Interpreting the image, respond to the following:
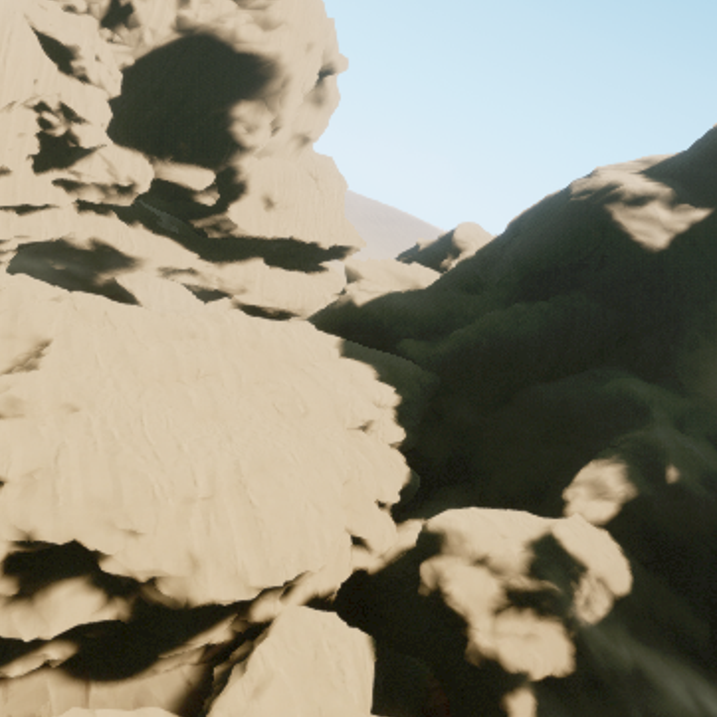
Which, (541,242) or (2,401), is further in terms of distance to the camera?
(541,242)

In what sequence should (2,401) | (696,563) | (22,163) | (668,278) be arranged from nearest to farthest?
(696,563)
(2,401)
(668,278)
(22,163)

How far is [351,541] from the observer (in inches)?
1222

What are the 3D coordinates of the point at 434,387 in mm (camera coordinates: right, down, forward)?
(5487, 2059, 43368)

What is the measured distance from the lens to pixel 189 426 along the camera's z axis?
104ft

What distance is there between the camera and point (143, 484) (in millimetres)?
27248

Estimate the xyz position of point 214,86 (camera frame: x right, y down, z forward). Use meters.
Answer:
(-16.01, -31.58, 78.72)

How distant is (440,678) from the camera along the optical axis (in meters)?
28.6

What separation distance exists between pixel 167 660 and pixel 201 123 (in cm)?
7119

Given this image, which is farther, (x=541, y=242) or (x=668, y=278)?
(x=541, y=242)

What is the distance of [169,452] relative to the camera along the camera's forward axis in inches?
1143

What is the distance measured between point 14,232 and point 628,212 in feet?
177

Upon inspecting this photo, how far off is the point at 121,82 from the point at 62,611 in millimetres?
64037

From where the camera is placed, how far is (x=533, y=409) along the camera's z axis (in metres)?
39.1

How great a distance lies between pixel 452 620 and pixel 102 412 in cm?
1856

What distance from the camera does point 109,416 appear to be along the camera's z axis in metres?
31.2

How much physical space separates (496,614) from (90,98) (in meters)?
63.7

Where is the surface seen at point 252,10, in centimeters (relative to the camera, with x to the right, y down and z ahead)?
(-1103, -3830, 7440)

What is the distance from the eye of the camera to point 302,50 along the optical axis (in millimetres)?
79018

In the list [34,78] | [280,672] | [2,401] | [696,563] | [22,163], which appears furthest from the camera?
[22,163]

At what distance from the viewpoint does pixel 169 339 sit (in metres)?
39.2

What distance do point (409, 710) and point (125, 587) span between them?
1982 centimetres
